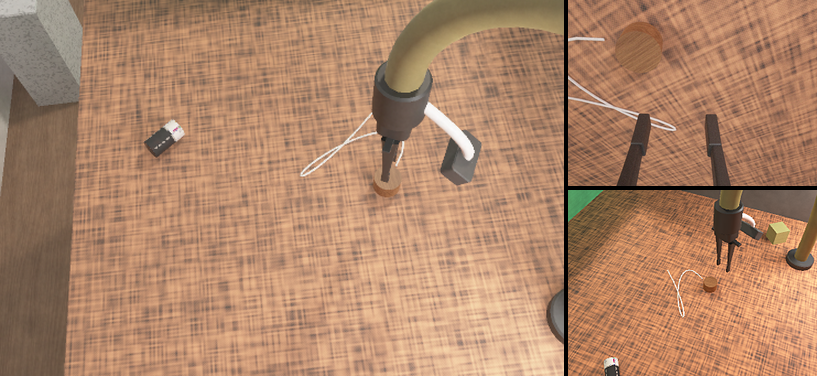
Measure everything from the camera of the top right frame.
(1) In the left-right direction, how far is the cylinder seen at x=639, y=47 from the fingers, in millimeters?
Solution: left by 38 mm
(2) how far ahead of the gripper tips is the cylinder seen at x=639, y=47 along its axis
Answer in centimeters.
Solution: 8.7 cm
